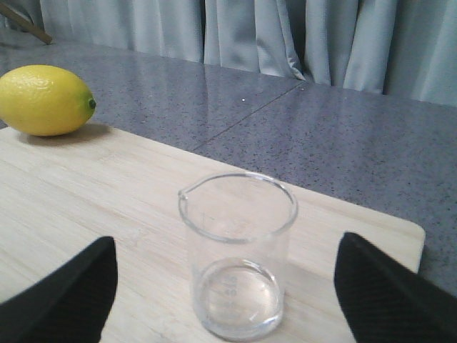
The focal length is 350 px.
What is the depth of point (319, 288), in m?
0.178
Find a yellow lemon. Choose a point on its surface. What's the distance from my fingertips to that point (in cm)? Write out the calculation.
Where the fingertips would meet: at (233, 258), depth: about 11.7 cm
Yellow lemon: at (45, 100), depth: about 29.4 cm
Ahead = object depth - fingertip depth = 29.4 - 11.7 = 17.7 cm
Right of the fingertips: about -15.5 cm
Down from the fingertips: about -8.4 cm
Straight-line distance = sqrt(ahead^2 + right^2 + down^2) = sqrt(17.7^2 + (-15.5)^2 + (-8.4)^2) = 25.0 cm
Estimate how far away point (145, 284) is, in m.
0.180
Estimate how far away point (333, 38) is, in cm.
52.1
